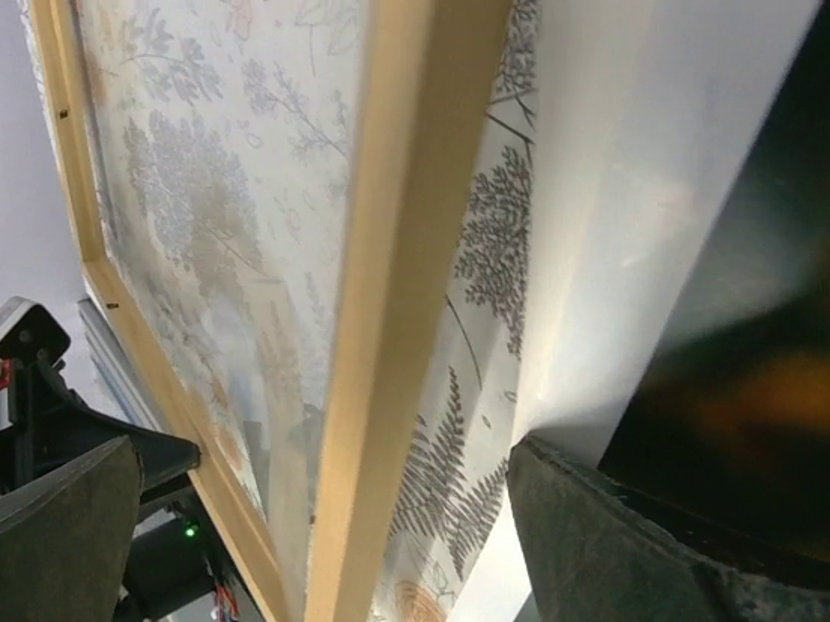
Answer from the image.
axial distance tip to the wooden frame bar at (433, 51) (centimeters) ... 3.4
the wooden frame bar at (433, 51) left-right relation to gripper ... right
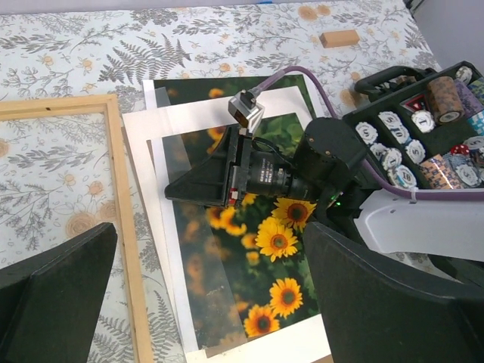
axial distance tip to the wooden frame bar at (15, 110) (centimeters) ... 28.6
the wooden frame bar at (15, 110) left-right relation to gripper ... left
